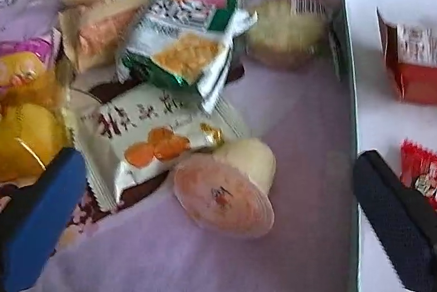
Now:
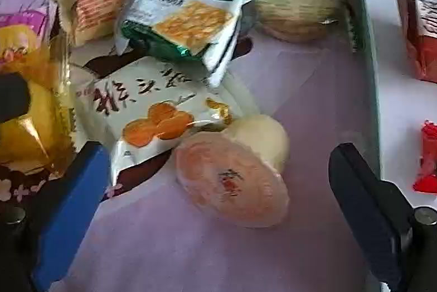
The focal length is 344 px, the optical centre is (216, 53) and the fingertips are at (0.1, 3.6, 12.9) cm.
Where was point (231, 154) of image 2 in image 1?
[222, 174]
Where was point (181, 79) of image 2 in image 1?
[177, 105]
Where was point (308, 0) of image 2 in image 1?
[295, 29]
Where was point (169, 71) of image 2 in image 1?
[166, 98]
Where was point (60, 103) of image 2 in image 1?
[62, 125]
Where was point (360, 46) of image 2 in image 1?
[343, 72]
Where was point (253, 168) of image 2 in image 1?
[242, 186]
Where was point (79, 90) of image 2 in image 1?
[83, 115]
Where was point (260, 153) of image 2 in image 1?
[247, 172]
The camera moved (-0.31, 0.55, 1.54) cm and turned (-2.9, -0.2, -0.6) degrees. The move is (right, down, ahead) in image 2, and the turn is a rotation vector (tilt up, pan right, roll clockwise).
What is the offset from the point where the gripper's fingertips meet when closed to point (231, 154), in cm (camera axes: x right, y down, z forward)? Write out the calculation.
In image 1: (222, 174)
Lens distortion: small
With the camera's turn undone = (222, 174) rotated by (2.9, 0.2, 0.6) degrees = (222, 155)
Parallax in x = 222 - 231 = -9 px, too small to triangulate
Depth by eye ≈ 11.6 cm
Right of the camera = (x - centre x) · depth / focal length = (231 - 216) · 11.6 / 344 = 0.5 cm
Down from the camera = (y - centre y) · depth / focal length = (154 - 53) · 11.6 / 344 = 3.4 cm
From the fingertips = (right, down, depth) - fingertips = (0.5, 3.4, 11.6) - (0.1, 3.6, 12.9) = (0.4, -0.2, -1.3) cm
Would the fingertips close on that exact spot? yes
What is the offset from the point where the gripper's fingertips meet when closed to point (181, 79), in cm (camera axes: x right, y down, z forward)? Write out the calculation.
In image 1: (177, 105)
Lens distortion: small
With the camera's turn undone = (177, 105) rotated by (2.9, 0.2, 0.6) degrees = (178, 87)
Parallax in y = 87 - 79 = 8 px, too small to triangulate
Depth by eye ≈ 16.7 cm
Right of the camera = (x - centre x) · depth / focal length = (181 - 216) · 16.7 / 344 = -1.7 cm
Down from the camera = (y - centre y) · depth / focal length = (79 - 53) · 16.7 / 344 = 1.3 cm
From the fingertips = (right, down, depth) - fingertips = (-1.7, 1.3, 16.7) - (0.1, 3.6, 12.9) = (-1.8, -2.3, 3.8) cm
Would the fingertips close on that exact spot? no
